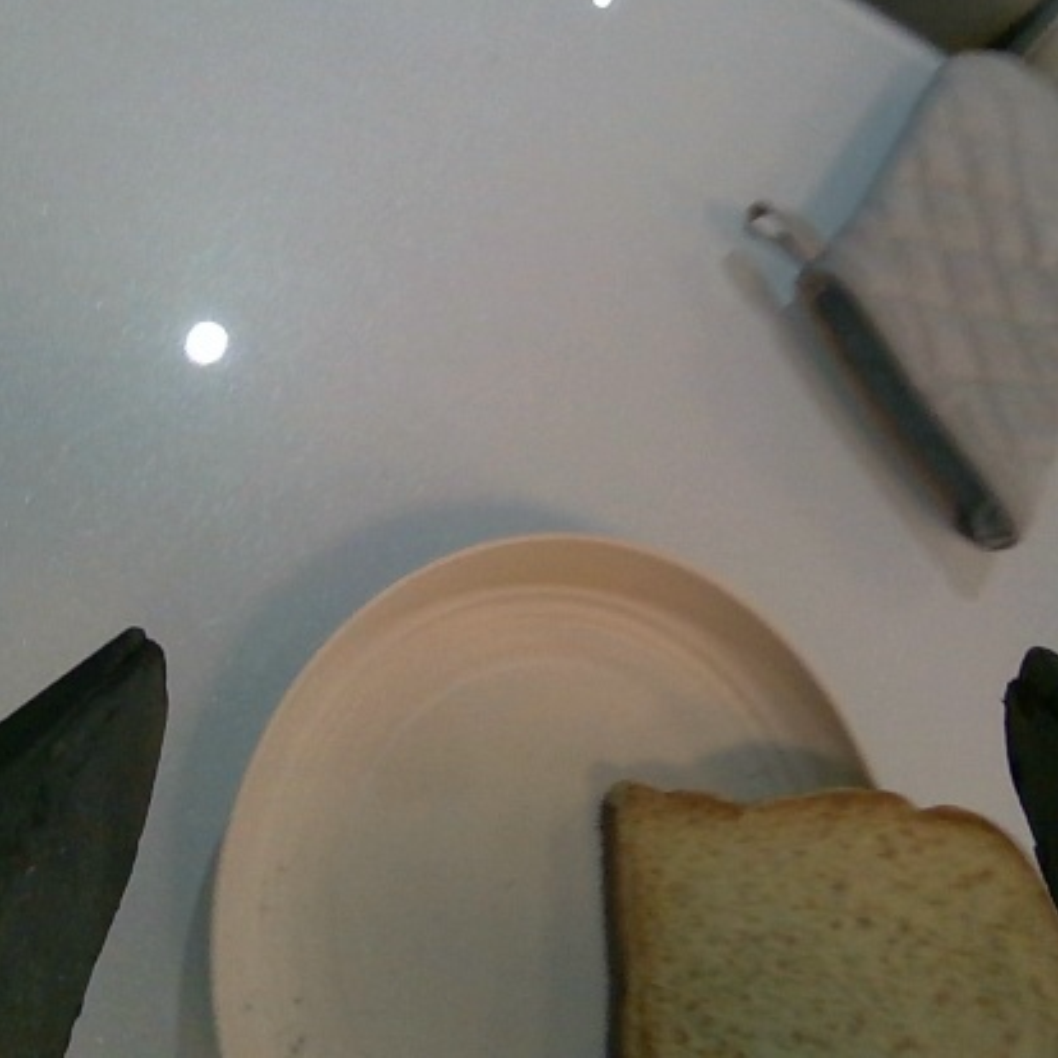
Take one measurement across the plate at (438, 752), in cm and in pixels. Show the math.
Physical size ≈ 12.2 cm
Edge pixels: (312, 659), (605, 949)
Apparent size = sqrt((605 - 312)^2 + (949 - 659)^2) = 412 px
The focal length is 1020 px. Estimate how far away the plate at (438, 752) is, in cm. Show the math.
Depth = focal length * physical size / apparent size = 1020 * 12.2 / 412 = 30.2 cm
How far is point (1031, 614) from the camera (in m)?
0.430
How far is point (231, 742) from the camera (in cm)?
29.1
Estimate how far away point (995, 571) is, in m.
0.432
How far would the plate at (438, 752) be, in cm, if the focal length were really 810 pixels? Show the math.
Depth = focal length * physical size / apparent size = 810 * 12.2 / 412 = 24.0 cm
